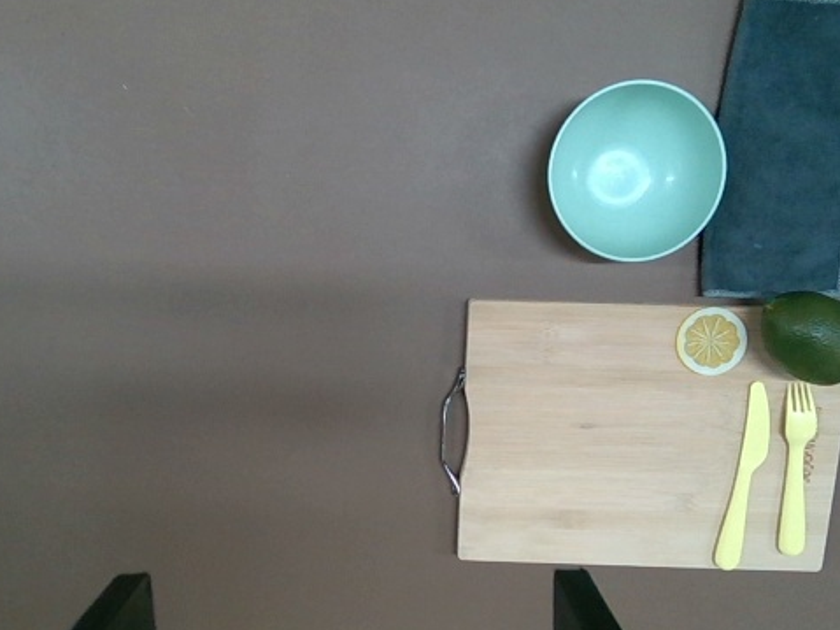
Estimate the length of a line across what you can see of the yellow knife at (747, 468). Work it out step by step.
Real span ≈ 16.8 cm
Edges: (726, 569), (765, 387)
Span in the image = √((765 − 726)² + (569 − 387)²) = 186 px
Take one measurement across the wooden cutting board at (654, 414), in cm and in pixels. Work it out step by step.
Real span ≈ 23.6 cm
Edges: (650, 566), (658, 306)
Span in the image = √((658 − 650)² + (566 − 306)²) = 260 px
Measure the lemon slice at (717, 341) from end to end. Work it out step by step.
Real span ≈ 5.8 cm
Edges: (677, 341), (746, 341)
Span in the image = 746 − 677 = 69 px
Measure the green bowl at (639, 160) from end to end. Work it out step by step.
Real span ≈ 13.5 cm
Edges: (636, 81), (636, 260)
Span in the image = 260 − 81 = 179 px
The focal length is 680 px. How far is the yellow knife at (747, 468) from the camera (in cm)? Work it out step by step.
Depth = focal length × real span / span in the image = 680 × 16.8 / 186 = 61.4 cm
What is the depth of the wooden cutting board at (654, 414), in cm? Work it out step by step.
Depth = focal length × real span / span in the image = 680 × 23.6 / 260 = 61.7 cm
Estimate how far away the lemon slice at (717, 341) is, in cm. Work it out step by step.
Depth = focal length × real span / span in the image = 680 × 5.8 / 69 = 57.2 cm
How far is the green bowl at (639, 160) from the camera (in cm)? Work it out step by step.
Depth = focal length × real span / span in the image = 680 × 13.5 / 179 = 51.3 cm
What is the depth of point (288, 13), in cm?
54.3
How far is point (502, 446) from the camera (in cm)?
59.3
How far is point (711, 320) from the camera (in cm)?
56.6
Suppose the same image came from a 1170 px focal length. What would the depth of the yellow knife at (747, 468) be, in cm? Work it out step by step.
Depth = focal length × real span / span in the image = 1170 × 16.8 / 186 = 105.7 cm
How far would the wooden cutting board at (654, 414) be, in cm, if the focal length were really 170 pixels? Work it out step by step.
Depth = focal length × real span / span in the image = 170 × 23.6 / 260 = 15.4 cm
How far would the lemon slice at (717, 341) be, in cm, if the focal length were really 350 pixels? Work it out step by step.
Depth = focal length × real span / span in the image = 350 × 5.8 / 69 = 29.4 cm
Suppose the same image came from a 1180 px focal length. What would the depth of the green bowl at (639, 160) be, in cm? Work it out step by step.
Depth = focal length × real span / span in the image = 1180 × 13.5 / 179 = 89.0 cm
